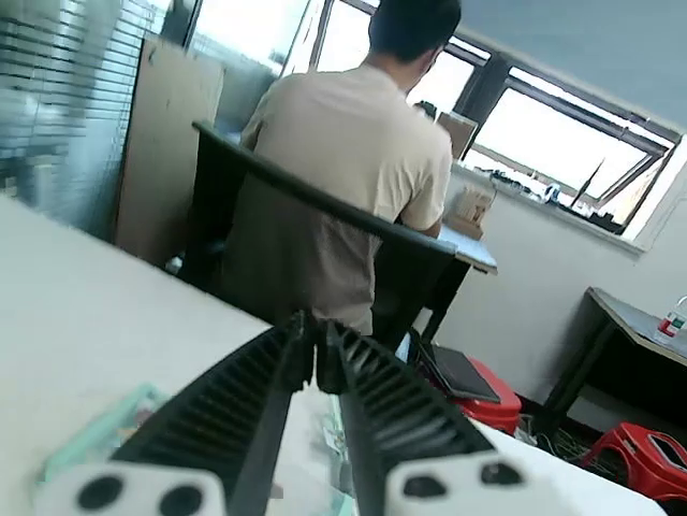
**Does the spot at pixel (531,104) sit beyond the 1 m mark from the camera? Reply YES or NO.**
YES

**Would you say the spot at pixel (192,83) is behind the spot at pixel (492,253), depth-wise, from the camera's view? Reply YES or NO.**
NO

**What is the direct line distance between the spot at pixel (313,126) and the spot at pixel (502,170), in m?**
1.69 m

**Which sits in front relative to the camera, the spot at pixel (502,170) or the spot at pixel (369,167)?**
the spot at pixel (369,167)

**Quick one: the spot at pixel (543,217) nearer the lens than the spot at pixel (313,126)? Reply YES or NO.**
NO

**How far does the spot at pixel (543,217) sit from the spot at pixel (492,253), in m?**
0.30 m

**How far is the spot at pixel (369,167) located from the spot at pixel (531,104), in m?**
1.70 m

